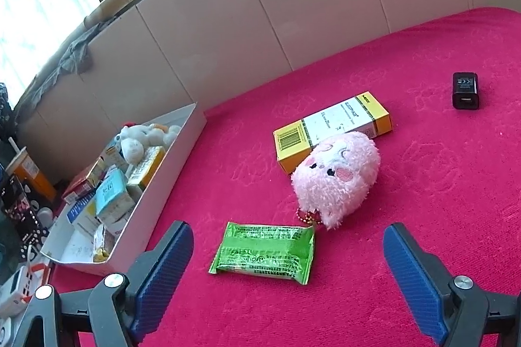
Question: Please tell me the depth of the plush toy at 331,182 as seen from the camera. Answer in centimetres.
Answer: 19 centimetres

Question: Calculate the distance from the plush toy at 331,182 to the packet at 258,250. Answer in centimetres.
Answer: 8 centimetres

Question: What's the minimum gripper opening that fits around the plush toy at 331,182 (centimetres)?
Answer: 8 centimetres

